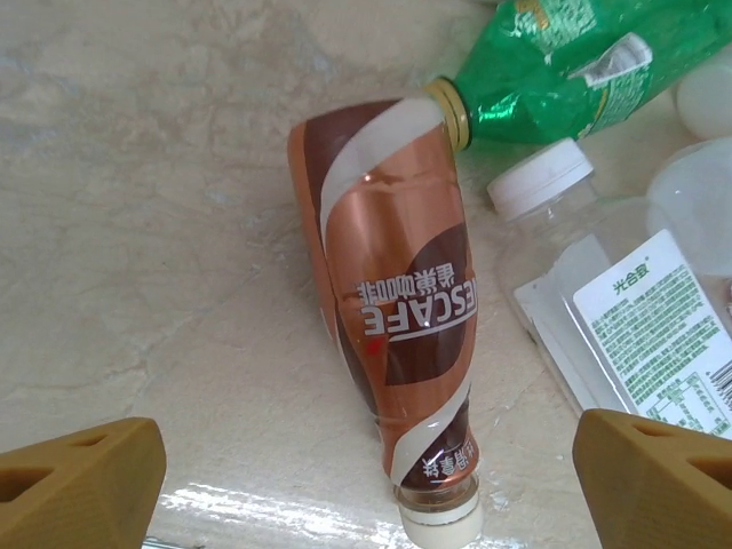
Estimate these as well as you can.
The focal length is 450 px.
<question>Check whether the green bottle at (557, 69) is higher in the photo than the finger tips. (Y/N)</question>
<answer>Y</answer>
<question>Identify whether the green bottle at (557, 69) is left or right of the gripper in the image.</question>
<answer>right</answer>
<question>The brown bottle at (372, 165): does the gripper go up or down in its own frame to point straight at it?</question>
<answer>up</answer>
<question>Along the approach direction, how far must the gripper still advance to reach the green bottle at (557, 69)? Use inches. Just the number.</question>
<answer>5.2</answer>
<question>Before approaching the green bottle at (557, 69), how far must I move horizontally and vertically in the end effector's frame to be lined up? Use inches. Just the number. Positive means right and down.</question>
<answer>3.1, -2.6</answer>
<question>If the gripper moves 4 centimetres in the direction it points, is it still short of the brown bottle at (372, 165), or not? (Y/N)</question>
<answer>Y</answer>
